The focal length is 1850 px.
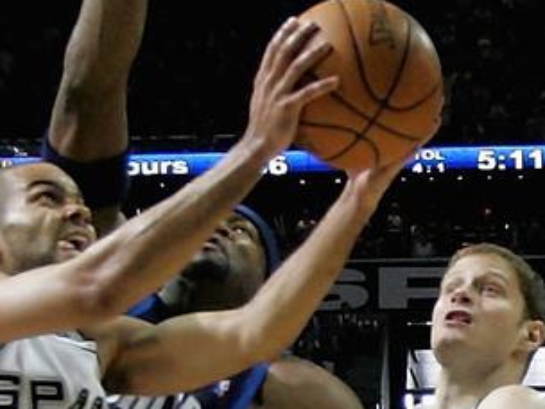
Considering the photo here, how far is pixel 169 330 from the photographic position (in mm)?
3732

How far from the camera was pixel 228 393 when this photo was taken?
400 cm

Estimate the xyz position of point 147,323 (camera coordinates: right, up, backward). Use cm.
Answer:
(-26, -25, -388)

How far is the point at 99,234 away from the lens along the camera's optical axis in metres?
4.35

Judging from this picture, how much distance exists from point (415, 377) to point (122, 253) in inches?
831

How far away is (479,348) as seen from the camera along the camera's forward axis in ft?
13.9

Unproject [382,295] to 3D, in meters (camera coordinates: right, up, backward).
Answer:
(1.36, -1.12, -22.95)

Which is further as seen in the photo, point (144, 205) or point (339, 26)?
point (144, 205)

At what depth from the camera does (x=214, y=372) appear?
143 inches

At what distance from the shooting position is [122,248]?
323cm

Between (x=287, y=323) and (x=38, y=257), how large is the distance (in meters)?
0.52

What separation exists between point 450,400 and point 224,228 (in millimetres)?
658

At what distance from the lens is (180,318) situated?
3.79 meters

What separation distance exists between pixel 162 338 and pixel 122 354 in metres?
0.09

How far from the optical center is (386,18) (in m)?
3.48

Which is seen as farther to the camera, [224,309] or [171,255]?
[224,309]

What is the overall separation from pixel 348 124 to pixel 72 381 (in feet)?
2.34

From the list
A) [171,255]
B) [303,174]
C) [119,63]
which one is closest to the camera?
[171,255]

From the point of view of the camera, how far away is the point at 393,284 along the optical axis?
22946 mm

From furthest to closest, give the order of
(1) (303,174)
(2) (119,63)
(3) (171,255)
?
1. (1) (303,174)
2. (2) (119,63)
3. (3) (171,255)

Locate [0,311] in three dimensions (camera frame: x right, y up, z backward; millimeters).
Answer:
(-485, -191, -3289)

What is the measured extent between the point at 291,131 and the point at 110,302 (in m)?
0.43

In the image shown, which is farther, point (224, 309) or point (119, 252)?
point (224, 309)
